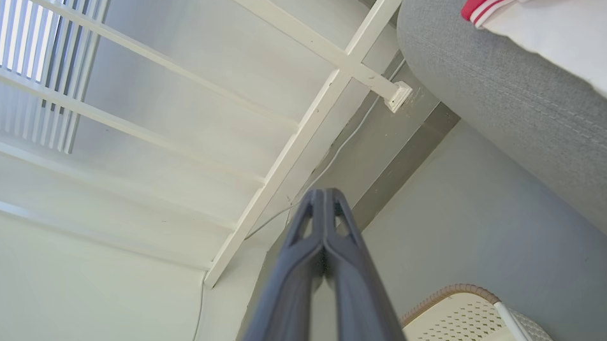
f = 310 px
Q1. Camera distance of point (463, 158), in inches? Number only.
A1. 25.0

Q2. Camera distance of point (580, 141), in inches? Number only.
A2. 6.9

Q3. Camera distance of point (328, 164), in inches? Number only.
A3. 39.1

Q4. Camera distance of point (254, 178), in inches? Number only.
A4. 35.1

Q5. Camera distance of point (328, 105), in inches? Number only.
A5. 30.6

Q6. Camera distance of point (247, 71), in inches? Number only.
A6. 37.8

